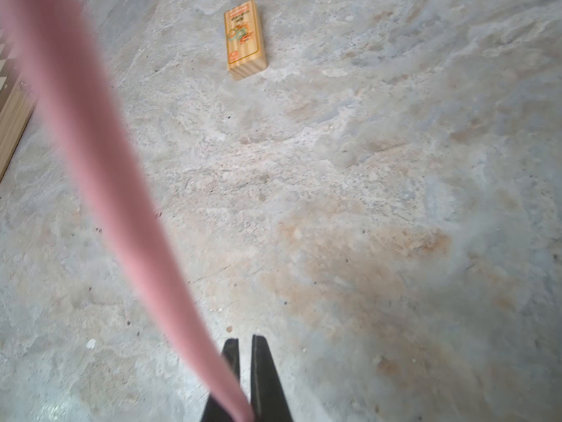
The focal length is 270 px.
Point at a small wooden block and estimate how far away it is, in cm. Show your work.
Pixel: (245, 45)
Opposite edges: (226, 42), (262, 36)
Size in the image = √((262 - 226)² + (42 - 36)²) = 36 px
True size ≈ 3.1 cm
Distance = focal length × true size / size in the image = 270 × 3.1 / 36 = 23.2 cm
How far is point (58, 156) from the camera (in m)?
0.30
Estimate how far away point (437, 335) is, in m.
0.13
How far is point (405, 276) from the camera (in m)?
0.14
